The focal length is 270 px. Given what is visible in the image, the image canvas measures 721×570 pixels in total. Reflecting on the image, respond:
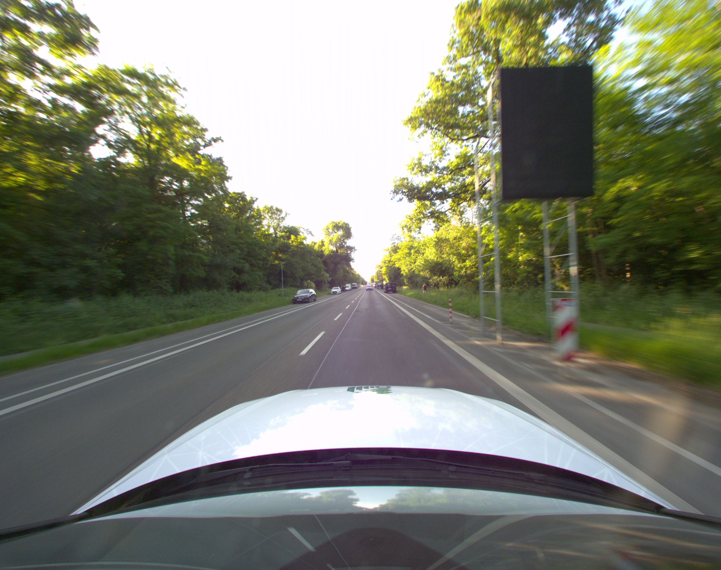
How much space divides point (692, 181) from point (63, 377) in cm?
1472

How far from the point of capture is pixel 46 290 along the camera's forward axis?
42.1ft

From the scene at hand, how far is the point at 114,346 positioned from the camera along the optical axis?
8773 mm

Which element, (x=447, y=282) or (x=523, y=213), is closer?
(x=523, y=213)

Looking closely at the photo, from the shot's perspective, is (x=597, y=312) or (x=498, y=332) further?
(x=597, y=312)

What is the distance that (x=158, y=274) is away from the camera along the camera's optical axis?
19000 millimetres

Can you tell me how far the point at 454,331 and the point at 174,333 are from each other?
438 inches

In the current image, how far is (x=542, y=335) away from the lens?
7756mm

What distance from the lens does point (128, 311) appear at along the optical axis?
14753mm

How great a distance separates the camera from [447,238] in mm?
32247

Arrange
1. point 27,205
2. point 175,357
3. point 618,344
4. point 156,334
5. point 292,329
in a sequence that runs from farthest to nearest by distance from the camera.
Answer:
point 27,205, point 156,334, point 292,329, point 175,357, point 618,344

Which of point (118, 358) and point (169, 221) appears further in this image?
point (169, 221)

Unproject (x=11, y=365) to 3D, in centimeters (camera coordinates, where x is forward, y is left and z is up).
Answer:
(635, 834, -189)

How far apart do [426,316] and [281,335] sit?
6969 mm

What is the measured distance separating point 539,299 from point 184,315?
20773mm

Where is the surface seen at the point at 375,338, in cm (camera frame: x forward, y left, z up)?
(760, -29, -153)

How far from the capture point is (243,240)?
3267cm

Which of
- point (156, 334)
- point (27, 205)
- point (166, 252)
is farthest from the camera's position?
point (166, 252)

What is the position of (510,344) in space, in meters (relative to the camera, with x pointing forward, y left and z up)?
(6.72, -3.60, -1.51)

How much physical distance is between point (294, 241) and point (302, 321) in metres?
42.1

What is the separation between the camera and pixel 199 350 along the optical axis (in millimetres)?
7127

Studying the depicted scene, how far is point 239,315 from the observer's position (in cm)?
1732

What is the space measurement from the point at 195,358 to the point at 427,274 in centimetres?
3898
